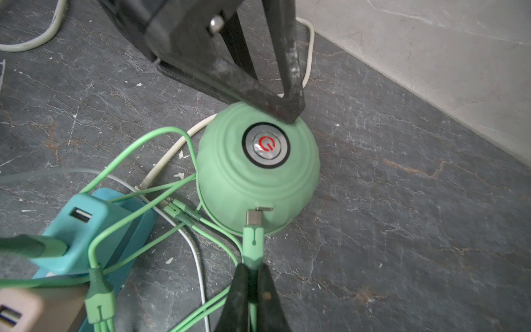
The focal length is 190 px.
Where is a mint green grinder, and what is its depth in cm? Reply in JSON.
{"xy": [259, 165], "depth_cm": 10.2}
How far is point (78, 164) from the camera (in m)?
0.193
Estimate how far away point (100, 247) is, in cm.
11.7
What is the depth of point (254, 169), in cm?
10.1
